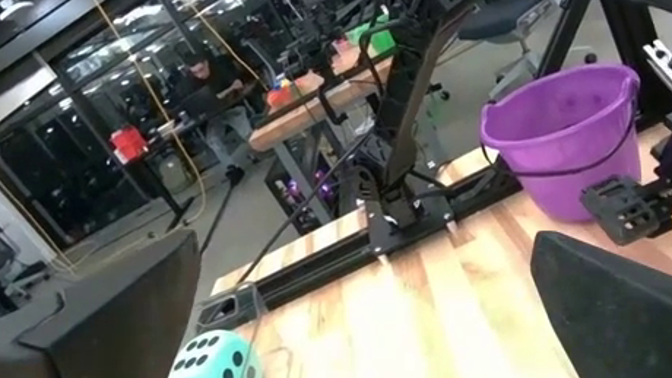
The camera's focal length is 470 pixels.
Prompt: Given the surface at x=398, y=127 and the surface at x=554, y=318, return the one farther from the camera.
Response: The more distant is the surface at x=398, y=127.

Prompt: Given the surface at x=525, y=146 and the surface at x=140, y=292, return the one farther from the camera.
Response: The more distant is the surface at x=525, y=146.

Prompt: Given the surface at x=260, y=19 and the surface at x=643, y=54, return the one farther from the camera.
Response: The more distant is the surface at x=260, y=19.

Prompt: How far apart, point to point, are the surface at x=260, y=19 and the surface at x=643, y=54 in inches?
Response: 167.5 in

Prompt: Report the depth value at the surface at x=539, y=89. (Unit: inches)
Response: That's 23.0 in.

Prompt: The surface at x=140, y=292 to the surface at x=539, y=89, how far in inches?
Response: Looks like 23.5 in.

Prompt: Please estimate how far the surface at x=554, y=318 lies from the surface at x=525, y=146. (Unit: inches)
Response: roughly 16.6 in

